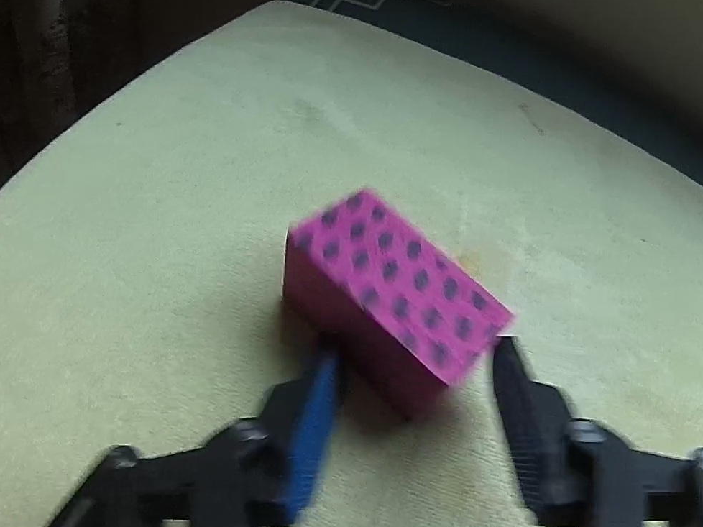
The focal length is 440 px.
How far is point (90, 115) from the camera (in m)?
0.157
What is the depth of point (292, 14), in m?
0.251
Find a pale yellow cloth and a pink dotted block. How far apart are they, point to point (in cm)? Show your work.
Pale yellow cloth: at (103, 307), depth ≈ 10.9 cm
Pink dotted block: at (414, 323), depth ≈ 10.0 cm
Gap in the image plane ≈ 9.5 cm
Depth gap = 10.9 - 10.0 = 0.9 cm
Total distance = √(gap in the image plane² + depth gap²) = √(9.5² + 0.9²) = 9.5 cm
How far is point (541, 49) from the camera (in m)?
0.297
